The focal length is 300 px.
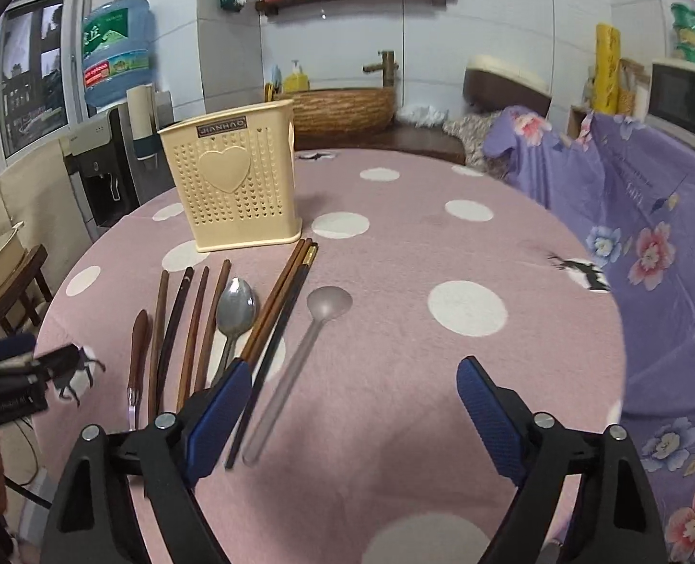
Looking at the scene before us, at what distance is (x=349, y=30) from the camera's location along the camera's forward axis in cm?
81.3

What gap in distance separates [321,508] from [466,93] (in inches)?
41.95

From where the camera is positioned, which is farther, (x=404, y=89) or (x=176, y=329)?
(x=404, y=89)

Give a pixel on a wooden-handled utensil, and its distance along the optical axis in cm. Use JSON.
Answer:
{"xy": [137, 349], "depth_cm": 19.8}

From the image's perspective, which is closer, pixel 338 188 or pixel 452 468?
pixel 452 468

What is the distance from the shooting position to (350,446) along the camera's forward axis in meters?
0.151

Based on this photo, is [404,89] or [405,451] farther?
[404,89]

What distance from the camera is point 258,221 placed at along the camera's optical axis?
308 millimetres

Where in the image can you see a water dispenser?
(109, 128)

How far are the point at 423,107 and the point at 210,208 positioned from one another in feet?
3.059

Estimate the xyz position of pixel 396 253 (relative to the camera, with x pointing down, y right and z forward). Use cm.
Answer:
(-2.9, 5.1, 30.1)

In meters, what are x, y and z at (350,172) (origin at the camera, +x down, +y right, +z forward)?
(-0.202, 0.004, 0.516)

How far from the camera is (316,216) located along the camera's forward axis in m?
0.377

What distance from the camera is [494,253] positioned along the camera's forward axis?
0.296m

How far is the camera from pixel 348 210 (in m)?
0.385

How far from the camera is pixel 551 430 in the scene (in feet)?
0.195

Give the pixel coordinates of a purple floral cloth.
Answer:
[664, 238]

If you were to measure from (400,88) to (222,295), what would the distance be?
106.2cm

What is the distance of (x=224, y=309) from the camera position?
22.7cm

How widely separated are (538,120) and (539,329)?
0.629 metres

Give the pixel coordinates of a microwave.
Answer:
[688, 99]

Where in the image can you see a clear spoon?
(305, 349)
